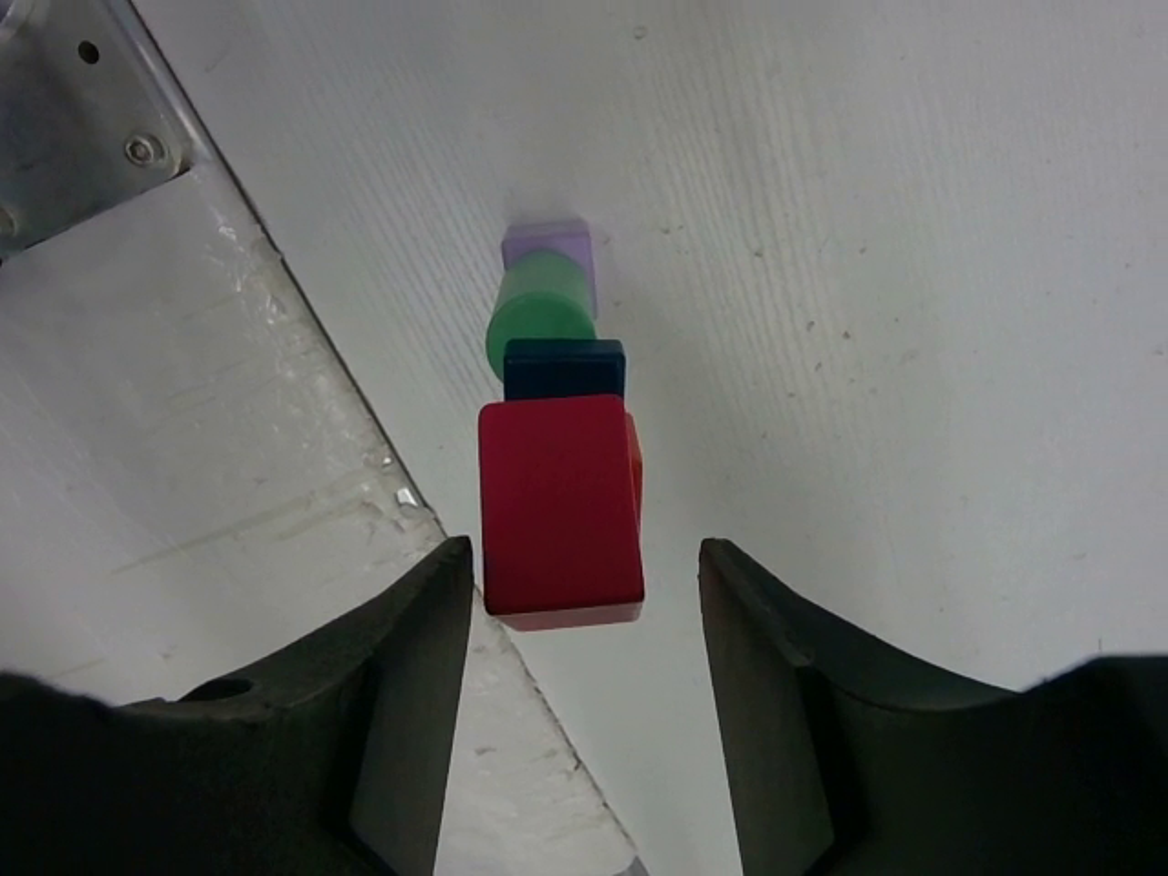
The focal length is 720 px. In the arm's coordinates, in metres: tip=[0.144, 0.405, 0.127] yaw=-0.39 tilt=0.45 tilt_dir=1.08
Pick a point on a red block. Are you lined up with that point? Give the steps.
Red block: at (561, 539)
Spot straight below the gripper: (591, 535)
Offset right in the image ≈ -0.006 m
Offset up in the image ≈ 0.007 m
Image right, in the arm's axes = (cos(yaw), sin(yaw)) = (cos(-0.39), sin(-0.39)) = (0.925, -0.380)
Image up, in the arm's axes = (-sin(yaw), cos(yaw)) = (0.380, 0.925)
Move = offset right * image right + offset up * image up = -0.006 * (0.925, -0.380) + 0.007 * (0.380, 0.925) = (-0.003, 0.009) m
Goal = tip + move = (0.144, 0.405) + (-0.003, 0.009) = (0.141, 0.414) m
Distance to move = sqrt((-0.003)^2 + 0.009^2) = 0.009 m
Lined up (within 0.02 m)? 0.009 < 0.02, so yes
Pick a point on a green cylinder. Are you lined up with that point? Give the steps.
Green cylinder: at (544, 296)
Spot straight below the gripper: (591, 535)
Offset right in the image ≈ -0.010 m
Offset up in the image ≈ 0.037 m
Image right, in the arm's axes = (cos(yaw), sin(yaw)) = (cos(-0.39), sin(-0.39)) = (0.925, -0.380)
Image up, in the arm's axes = (-sin(yaw), cos(yaw)) = (0.380, 0.925)
Move = offset right * image right + offset up * image up = -0.010 * (0.925, -0.380) + 0.037 * (0.380, 0.925) = (0.005, 0.038) m
Goal = tip + move = (0.144, 0.405) + (0.005, 0.038) = (0.149, 0.443) m
Distance to move = sqrt(0.005^2 + 0.038^2) = 0.038 m
Lined up (within 0.02 m)? 0.038 >= 0.02, so no
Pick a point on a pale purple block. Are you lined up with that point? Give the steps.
Pale purple block: at (570, 238)
Spot straight below the gripper: (591, 535)
Offset right in the image ≈ -0.003 m
Offset up in the image ≈ 0.043 m
Image right, in the arm's axes = (cos(yaw), sin(yaw)) = (cos(-0.39), sin(-0.39)) = (0.925, -0.380)
Image up, in the arm's axes = (-sin(yaw), cos(yaw)) = (0.380, 0.925)
Move = offset right * image right + offset up * image up = -0.003 * (0.925, -0.380) + 0.043 * (0.380, 0.925) = (0.014, 0.041) m
Goal = tip + move = (0.144, 0.405) + (0.014, 0.041) = (0.158, 0.446) m
Distance to move = sqrt(0.014^2 + 0.041^2) = 0.043 m
Lined up (within 0.02 m)? 0.043 >= 0.02, so no
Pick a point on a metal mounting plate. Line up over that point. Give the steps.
Metal mounting plate: at (92, 135)
Spot straight below the gripper: (591, 535)
Offset right in the image ≈ -0.154 m
Offset up in the image ≈ 0.075 m
Image right, in the arm's axes = (cos(yaw), sin(yaw)) = (cos(-0.39), sin(-0.39)) = (0.925, -0.380)
Image up, in the arm's axes = (-sin(yaw), cos(yaw)) = (0.380, 0.925)
Move = offset right * image right + offset up * image up = -0.154 * (0.925, -0.380) + 0.075 * (0.380, 0.925) = (-0.114, 0.128) m
Goal = tip + move = (0.144, 0.405) + (-0.114, 0.128) = (0.030, 0.533) m
Distance to move = sqrt((-0.114)^2 + 0.128^2) = 0.171 m
Lined up to begin with (within 0.02 m)? 0.171 >= 0.02, so no
